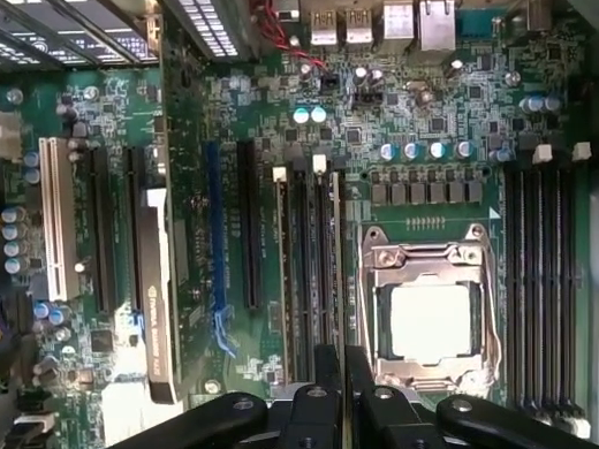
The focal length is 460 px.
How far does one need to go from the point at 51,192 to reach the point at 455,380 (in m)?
0.238

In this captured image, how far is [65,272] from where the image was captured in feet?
0.780

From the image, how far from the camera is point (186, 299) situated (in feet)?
0.631

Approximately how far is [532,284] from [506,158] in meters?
0.071

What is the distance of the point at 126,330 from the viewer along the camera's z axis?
25.5cm

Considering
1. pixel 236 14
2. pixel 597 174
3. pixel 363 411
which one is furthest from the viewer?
pixel 597 174

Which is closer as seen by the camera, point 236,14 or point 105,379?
point 236,14

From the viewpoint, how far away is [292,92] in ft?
0.800

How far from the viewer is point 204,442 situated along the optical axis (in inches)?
3.47

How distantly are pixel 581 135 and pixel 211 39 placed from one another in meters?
0.201

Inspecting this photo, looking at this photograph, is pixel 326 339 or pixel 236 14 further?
pixel 326 339

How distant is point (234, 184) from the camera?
24.8 cm

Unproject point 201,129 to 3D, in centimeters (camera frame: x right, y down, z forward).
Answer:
(-4.9, -4.7, 22.4)

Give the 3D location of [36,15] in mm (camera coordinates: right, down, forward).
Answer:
(-104, -83, 178)

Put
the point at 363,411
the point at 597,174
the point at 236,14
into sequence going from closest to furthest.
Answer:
the point at 363,411 < the point at 236,14 < the point at 597,174

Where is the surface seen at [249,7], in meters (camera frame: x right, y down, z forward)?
(-0.023, -0.098, 0.204)

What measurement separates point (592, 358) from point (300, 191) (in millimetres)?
188

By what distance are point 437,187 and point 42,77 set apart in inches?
8.72

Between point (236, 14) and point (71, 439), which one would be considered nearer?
point (236, 14)

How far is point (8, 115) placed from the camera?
238 millimetres

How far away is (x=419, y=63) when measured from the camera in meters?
0.240

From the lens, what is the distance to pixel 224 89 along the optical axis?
0.245 meters

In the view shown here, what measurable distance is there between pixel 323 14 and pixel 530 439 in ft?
0.667
